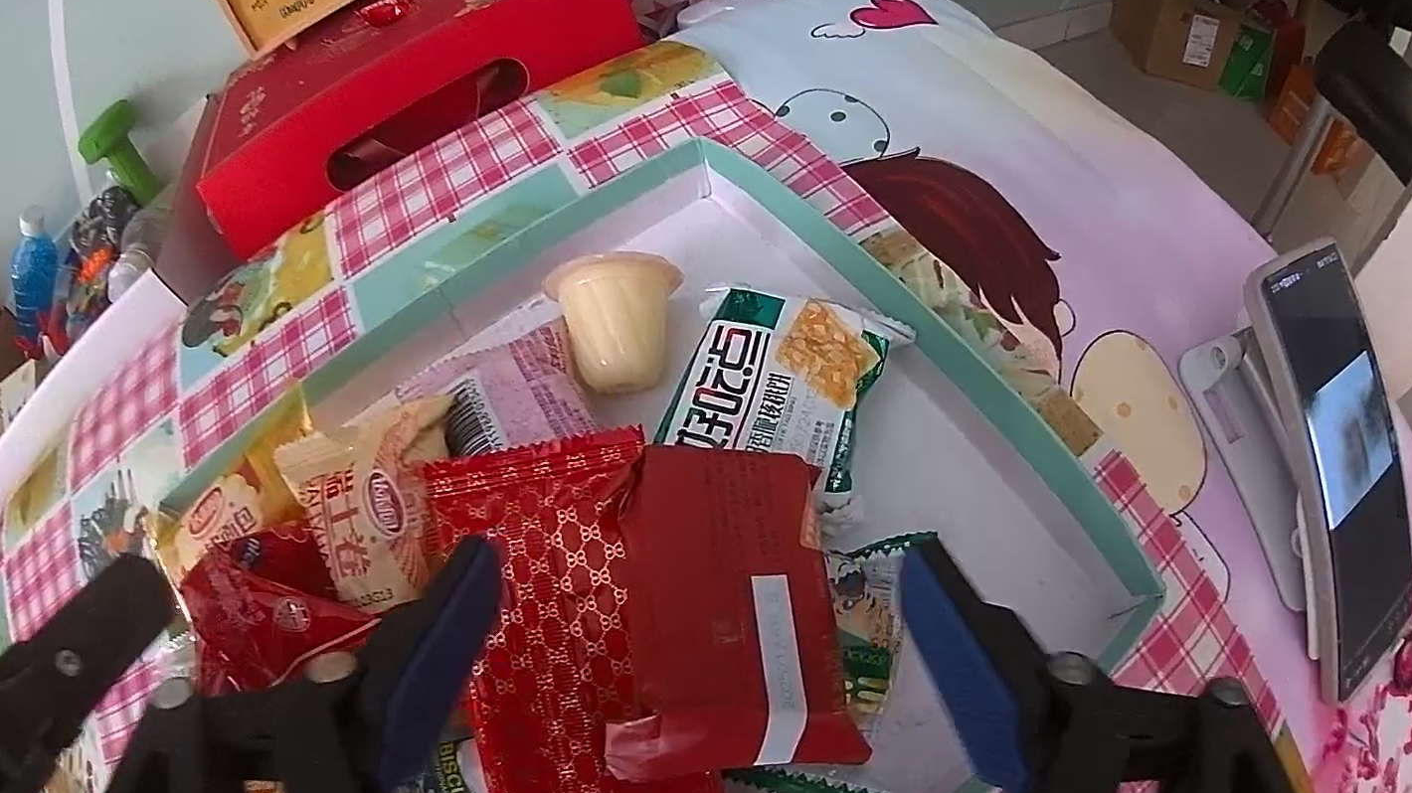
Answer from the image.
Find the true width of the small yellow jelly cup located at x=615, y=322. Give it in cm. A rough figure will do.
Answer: Probably around 4 cm.
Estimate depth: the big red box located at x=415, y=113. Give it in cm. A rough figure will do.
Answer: Close to 36 cm.
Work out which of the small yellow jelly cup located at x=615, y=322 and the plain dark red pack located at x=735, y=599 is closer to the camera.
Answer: Closer: the plain dark red pack
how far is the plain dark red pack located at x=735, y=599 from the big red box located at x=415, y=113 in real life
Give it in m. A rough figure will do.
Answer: Somewhere around 0.38 m.
